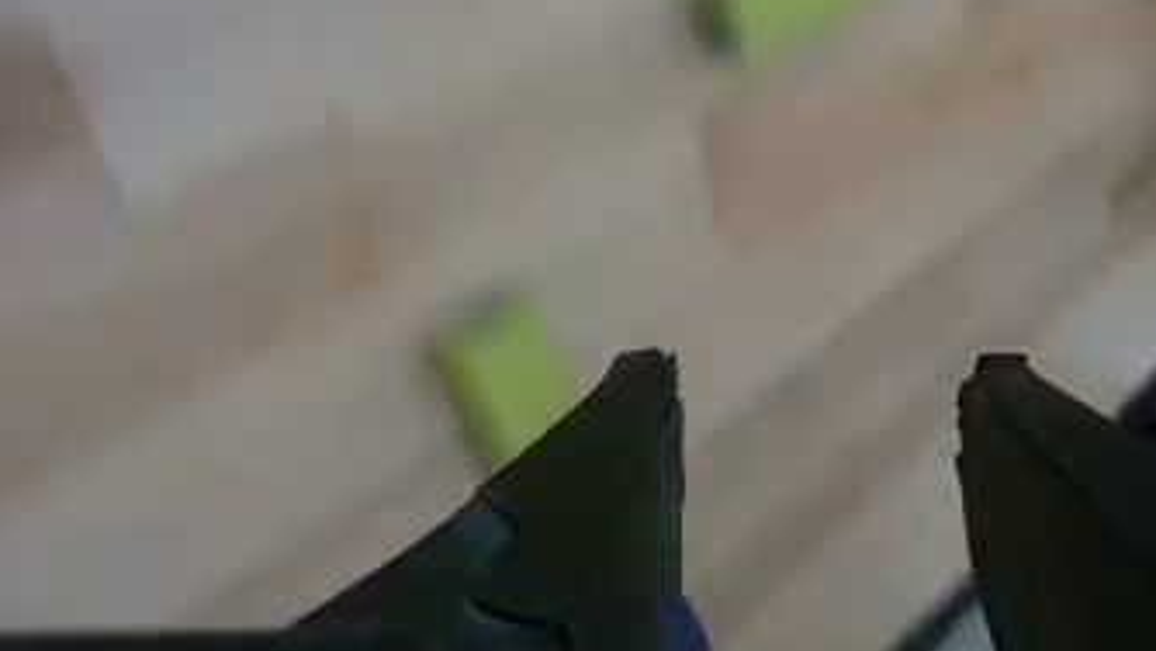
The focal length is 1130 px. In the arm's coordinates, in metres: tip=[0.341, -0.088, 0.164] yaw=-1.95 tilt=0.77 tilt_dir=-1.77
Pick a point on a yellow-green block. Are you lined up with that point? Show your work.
Yellow-green block: pixel (510, 379)
Spot straight below the gripper: (197, 163)
Offset right in the image ≈ 0.064 m
Offset up in the image ≈ -0.061 m
Image right, in the arm's axes = (cos(yaw), sin(yaw)) = (cos(-1.95), sin(-1.95)) = (-0.370, -0.929)
Image up, in the arm's axes = (-sin(yaw), cos(yaw)) = (0.929, -0.370)
Move = offset right × image right + offset up × image up = 0.064 × (-0.370, -0.929) + (-0.061) × (0.929, -0.370) = (-0.080, -0.037) m
Goal = tip + move = (0.341, -0.088) + (-0.080, -0.037) = (0.261, -0.125) m
Distance to move = √((-0.080)² + (-0.037)²) = 0.088 m
Lined up (within 0.02 m)? 0.088 ≥ 0.02, so no
